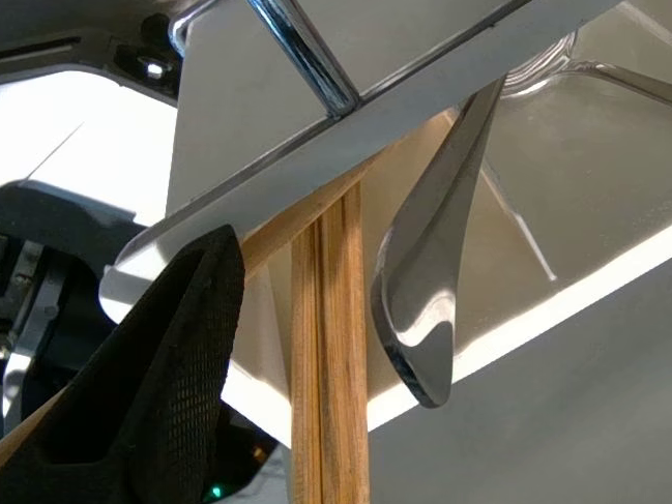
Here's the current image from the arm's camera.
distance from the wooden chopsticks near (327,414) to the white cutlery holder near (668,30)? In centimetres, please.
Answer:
about 13.5 cm
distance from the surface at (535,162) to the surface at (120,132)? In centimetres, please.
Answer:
about 35.2 cm
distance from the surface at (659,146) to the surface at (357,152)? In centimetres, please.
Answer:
about 9.0 cm
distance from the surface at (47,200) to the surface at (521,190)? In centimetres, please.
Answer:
about 40.0 cm
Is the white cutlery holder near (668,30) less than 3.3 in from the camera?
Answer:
no
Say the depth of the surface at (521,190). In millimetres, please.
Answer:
about 187 mm
